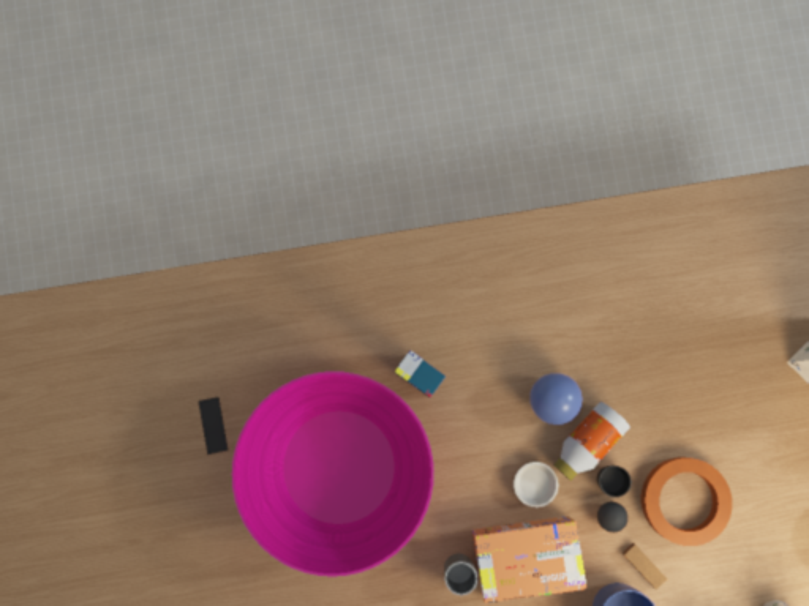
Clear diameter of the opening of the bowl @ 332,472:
9.5 in
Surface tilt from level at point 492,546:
0 degrees
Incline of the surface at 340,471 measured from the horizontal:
0 degrees
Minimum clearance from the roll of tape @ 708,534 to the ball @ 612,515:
1.0 in
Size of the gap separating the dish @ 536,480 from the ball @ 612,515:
2.3 in
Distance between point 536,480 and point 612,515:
4.1 in
